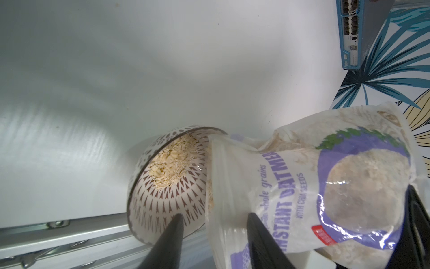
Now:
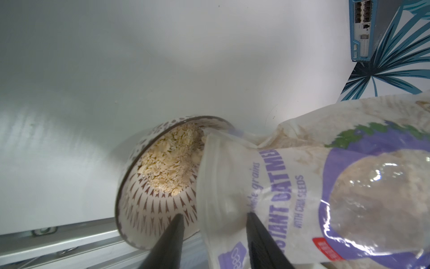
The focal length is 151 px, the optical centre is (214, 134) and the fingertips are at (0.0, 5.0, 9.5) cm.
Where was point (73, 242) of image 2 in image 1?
[84, 235]
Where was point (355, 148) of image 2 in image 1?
[338, 149]
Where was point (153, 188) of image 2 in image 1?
[157, 191]
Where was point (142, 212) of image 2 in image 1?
[148, 212]
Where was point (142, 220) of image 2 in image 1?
[149, 219]
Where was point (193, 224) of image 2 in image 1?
[194, 222]
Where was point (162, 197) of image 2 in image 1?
[165, 198]
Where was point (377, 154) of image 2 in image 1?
[355, 153]
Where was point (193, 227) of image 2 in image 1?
[193, 226]
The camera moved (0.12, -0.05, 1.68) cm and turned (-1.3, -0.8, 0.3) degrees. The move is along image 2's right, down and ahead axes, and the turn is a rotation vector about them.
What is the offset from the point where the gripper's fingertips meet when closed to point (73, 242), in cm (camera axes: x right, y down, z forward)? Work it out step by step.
Match in image 1: (84, 235)
Lens distortion: small
Corrected for the turn = (84, 235) rotated by (1.3, 0.8, -0.3) degrees = (90, 230)
Shift in x = 90 − 73 = 17 px
Pixels from centre = 90 − 214 = -124 px
Depth = (focal length × move right − pixels from centre × move ahead) ÷ shift = (151 × 0.12 − (-124) × 1.68) ÷ 17 = (18.12 − (-208.32)) ÷ 17 = 226.44 ÷ 17 = 13.3 cm
Right of the camera ≈ -12.6 cm
Down from the camera ≈ 9.0 cm
Offset = (right, down, depth) − fingertips = (-12.6, 9.0, 13.3) − (0.0, 5.0, 9.5) = (-12.6, 4.0, 3.8) cm
If I closed now, would that point be between the fingertips? no
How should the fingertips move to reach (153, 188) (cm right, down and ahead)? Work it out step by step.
Match in image 1: (157, 191)
Lens distortion: small
Corrected for the turn = (157, 191) rotated by (1.3, 0.8, -0.3) degrees = (160, 187)
Shift in x = 160 − 153 = 7 px, too small to triangulate
Depth ≈ 14.7 cm
Right of the camera ≈ -6.0 cm
Down from the camera ≈ 5.0 cm
Offset = (right, down, depth) − fingertips = (-6.0, 5.0, 14.7) − (0.0, 5.0, 9.5) = (-6.0, 0.0, 5.2) cm
If I closed now, would that point be between the fingertips? no
